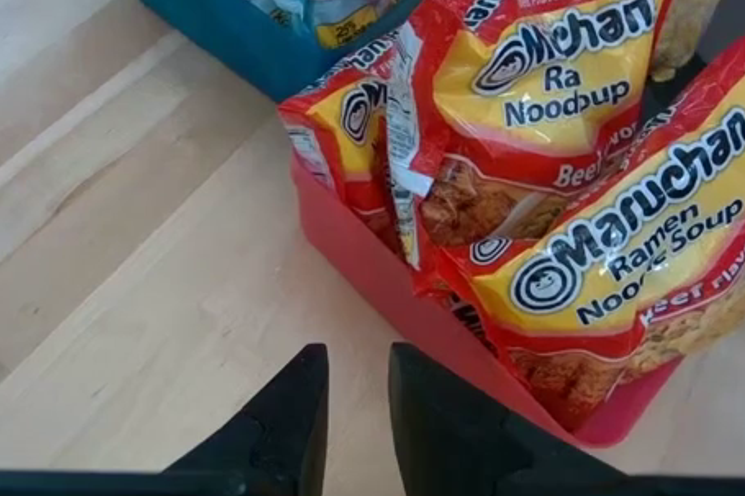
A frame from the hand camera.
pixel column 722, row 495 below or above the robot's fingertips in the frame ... below
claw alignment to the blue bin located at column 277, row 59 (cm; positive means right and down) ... (-2.7, -6.6)
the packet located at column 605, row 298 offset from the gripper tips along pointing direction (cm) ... 7.1
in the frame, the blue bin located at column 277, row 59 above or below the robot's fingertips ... above
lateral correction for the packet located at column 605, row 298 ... right
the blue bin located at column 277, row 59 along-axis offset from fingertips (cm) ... 22.0
